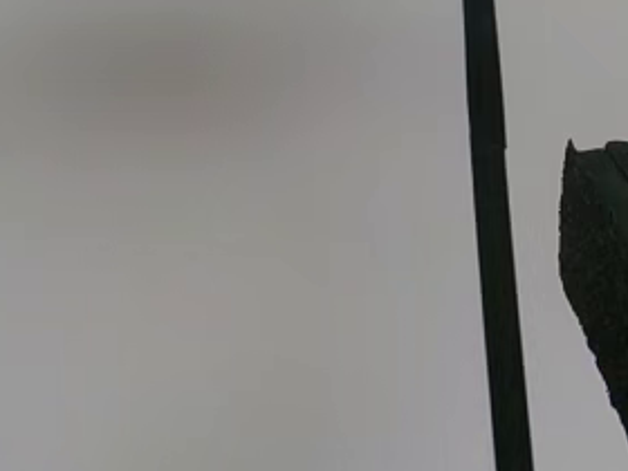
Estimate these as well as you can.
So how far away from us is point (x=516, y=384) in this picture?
about 43 cm
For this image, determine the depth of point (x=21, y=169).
about 46 cm
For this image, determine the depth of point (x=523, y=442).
about 42 cm
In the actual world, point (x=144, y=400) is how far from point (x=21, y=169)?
about 14 cm
